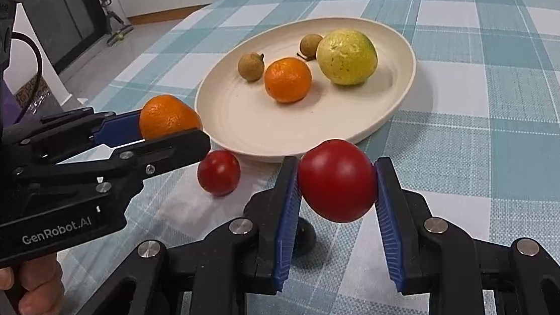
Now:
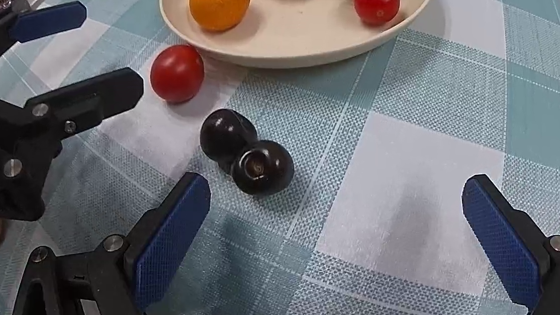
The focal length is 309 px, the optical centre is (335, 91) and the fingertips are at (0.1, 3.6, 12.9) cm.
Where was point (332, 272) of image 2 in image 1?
[352, 309]
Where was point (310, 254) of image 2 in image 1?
[335, 297]
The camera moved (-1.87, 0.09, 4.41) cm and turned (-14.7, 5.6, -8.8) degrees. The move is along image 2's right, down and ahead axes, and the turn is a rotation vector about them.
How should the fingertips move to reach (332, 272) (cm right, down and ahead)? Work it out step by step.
Same point in image 1: (352, 309)
Lens distortion: too large to triangulate
Estimated depth ≈ 11.2 cm
Right of the camera ≈ -0.1 cm
Down from the camera ≈ 7.5 cm
Offset = (right, down, depth) - fingertips = (-0.1, 7.5, 11.2) - (0.1, 3.6, 12.9) = (-0.2, 3.9, -1.7) cm
Is that point where the fingertips would close? no
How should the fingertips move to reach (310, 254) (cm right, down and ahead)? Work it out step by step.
Same point in image 1: (335, 297)
Lens distortion: too large to triangulate
Estimated depth ≈ 11.6 cm
Right of the camera ≈ -1.0 cm
Down from the camera ≈ 6.8 cm
Offset = (right, down, depth) - fingertips = (-1.0, 6.8, 11.6) - (0.1, 3.6, 12.9) = (-1.1, 3.2, -1.3) cm
Is that point where the fingertips would close? no
